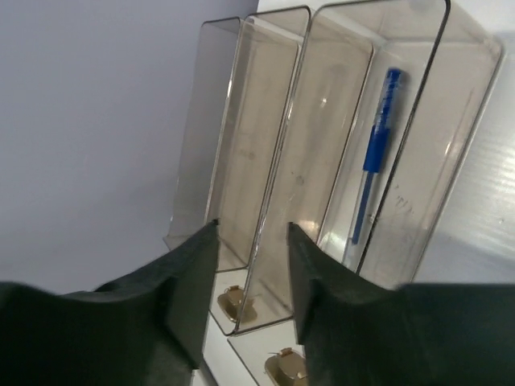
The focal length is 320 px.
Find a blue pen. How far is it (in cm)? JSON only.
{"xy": [381, 128], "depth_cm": 19.5}
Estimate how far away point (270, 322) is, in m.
0.280
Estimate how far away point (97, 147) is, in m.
0.331
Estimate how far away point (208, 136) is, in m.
0.390
